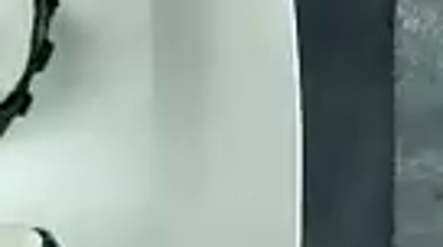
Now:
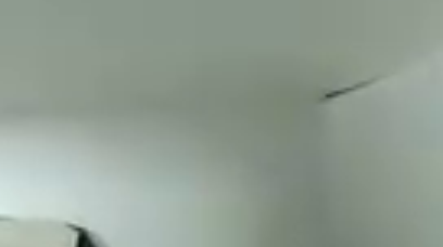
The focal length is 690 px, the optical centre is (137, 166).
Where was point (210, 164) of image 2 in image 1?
out of view
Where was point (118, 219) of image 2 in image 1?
out of view
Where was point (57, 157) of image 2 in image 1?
out of view
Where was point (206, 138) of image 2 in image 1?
out of view
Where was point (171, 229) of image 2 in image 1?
out of view
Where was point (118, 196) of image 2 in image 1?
out of view
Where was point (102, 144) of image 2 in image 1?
out of view
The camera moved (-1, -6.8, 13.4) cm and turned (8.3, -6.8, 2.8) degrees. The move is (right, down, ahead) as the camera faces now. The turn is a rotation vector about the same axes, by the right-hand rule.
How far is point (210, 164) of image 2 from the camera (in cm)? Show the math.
Match in image 1: out of view, so can't triangulate
Depth by eye ≈ 15.9 cm
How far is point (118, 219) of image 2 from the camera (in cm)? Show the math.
Match in image 1: out of view, so can't triangulate
Depth by eye ≈ 15.8 cm
